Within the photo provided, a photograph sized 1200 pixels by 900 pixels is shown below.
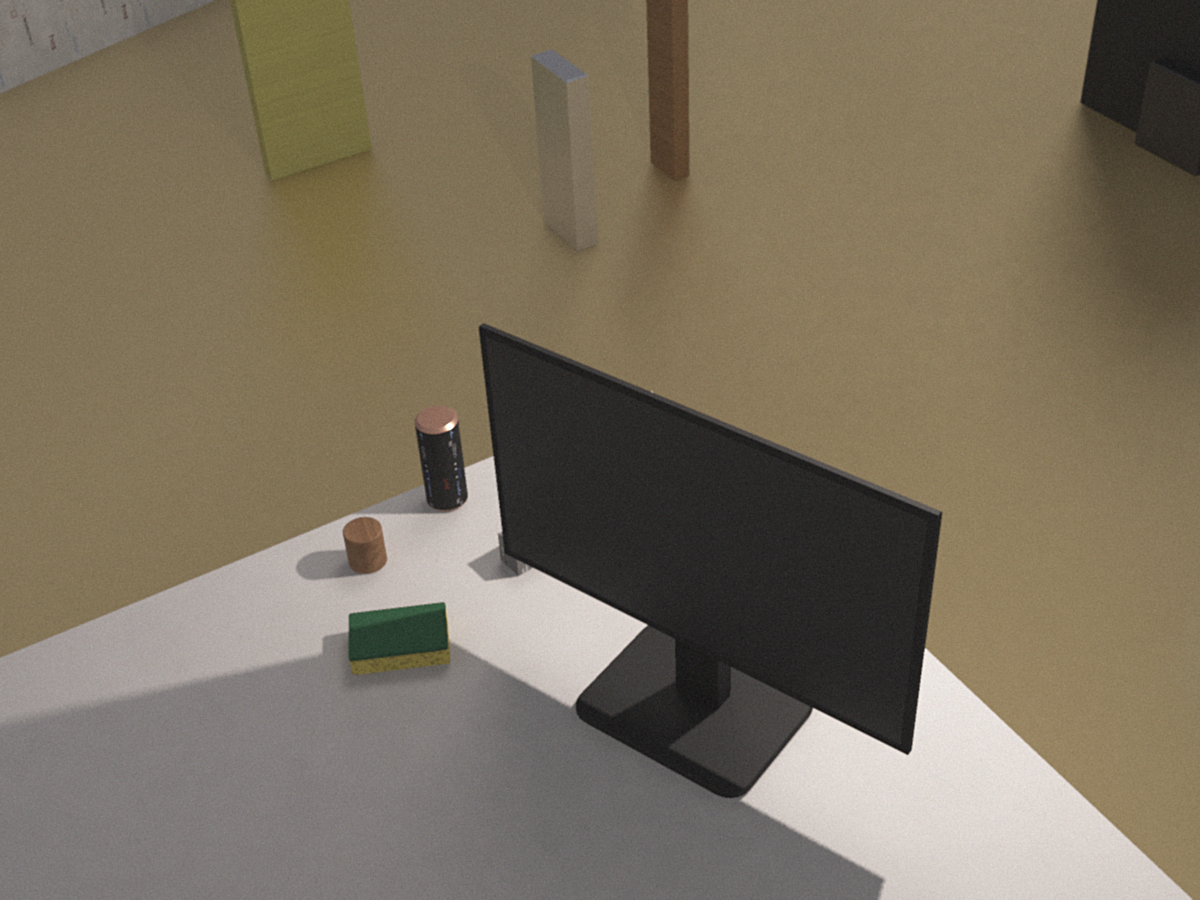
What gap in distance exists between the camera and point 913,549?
1.349m

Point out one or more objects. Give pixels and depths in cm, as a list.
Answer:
- monitor (710,567): 153.7 cm
- cylinder (365,545): 185.1 cm

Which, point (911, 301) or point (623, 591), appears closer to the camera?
point (623, 591)

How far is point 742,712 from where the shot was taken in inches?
66.02

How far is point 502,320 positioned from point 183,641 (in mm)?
1994

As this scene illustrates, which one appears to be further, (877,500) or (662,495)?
(662,495)

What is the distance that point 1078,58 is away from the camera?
181.97 inches

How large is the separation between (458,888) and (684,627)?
1.134ft

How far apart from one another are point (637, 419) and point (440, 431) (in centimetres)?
45.7

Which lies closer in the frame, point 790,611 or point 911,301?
point 790,611

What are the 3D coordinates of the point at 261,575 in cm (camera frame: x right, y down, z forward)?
(-40.9, 15.2, 188.8)

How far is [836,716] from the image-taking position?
1545mm

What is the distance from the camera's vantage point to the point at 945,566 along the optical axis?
3012 mm

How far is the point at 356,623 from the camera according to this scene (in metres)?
1.778

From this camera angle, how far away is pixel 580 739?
1.671m

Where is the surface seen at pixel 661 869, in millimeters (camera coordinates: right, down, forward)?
(61, 414, 1541)

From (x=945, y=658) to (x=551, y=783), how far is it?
138.0 centimetres

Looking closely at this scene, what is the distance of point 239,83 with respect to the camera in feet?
15.562
